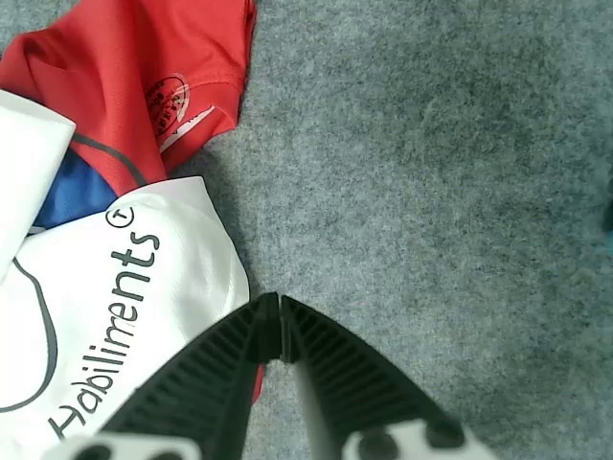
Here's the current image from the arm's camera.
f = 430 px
[INFO] the white shirt at pixel column 104, row 287 z-depth: 18.7 centimetres
[INFO] the spot at column 13, row 171-the spot at column 510, row 207 closer to camera: The spot at column 13, row 171
[INFO] nearer item, the spot at column 92, row 442 vs the spot at column 484, row 60: The spot at column 92, row 442
[INFO] spatial distance the white shirt at pixel column 104, row 287 to the spot at column 201, row 207: 5.6 centimetres
[INFO] depth to the spot at column 201, row 207: 21.0 centimetres
[INFO] the spot at column 523, row 225 z-depth: 23.2 centimetres
[INFO] estimated 3D distance, the spot at column 92, row 442 to the spot at column 320, row 299: 17.8 centimetres
